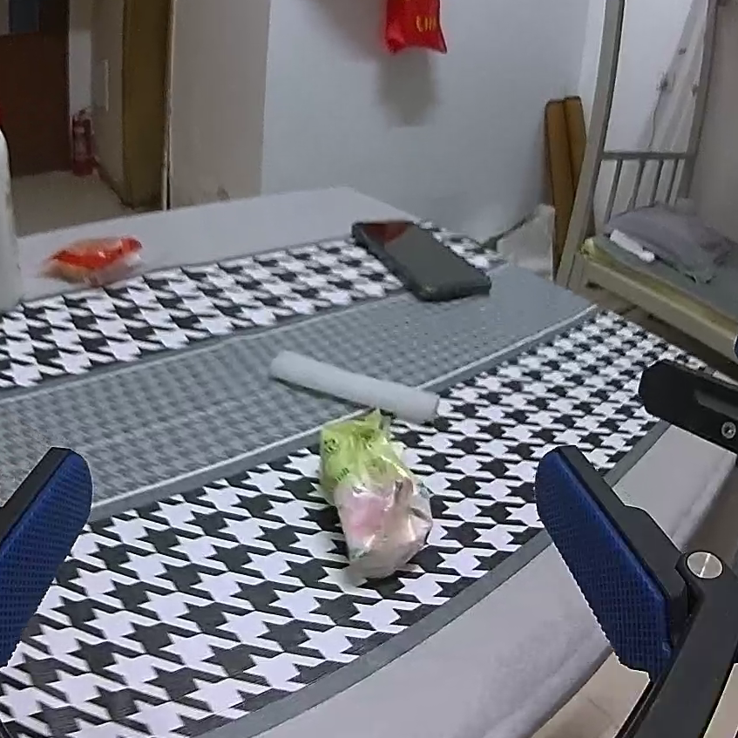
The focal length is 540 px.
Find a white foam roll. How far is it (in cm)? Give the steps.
Pixel: (356, 385)
Endpoints: (270, 363), (438, 411)
Apparent size = sqrt((438 - 270)**2 + (411 - 363)**2) = 175 px
True size ~ 10.8 cm
Distance = focal length * true size / apparent size = 540 * 10.8 / 175 = 33.3 cm
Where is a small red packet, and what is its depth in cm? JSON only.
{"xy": [97, 259], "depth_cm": 43.6}
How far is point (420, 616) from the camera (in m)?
0.193
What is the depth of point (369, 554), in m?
0.202
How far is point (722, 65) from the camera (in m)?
1.542
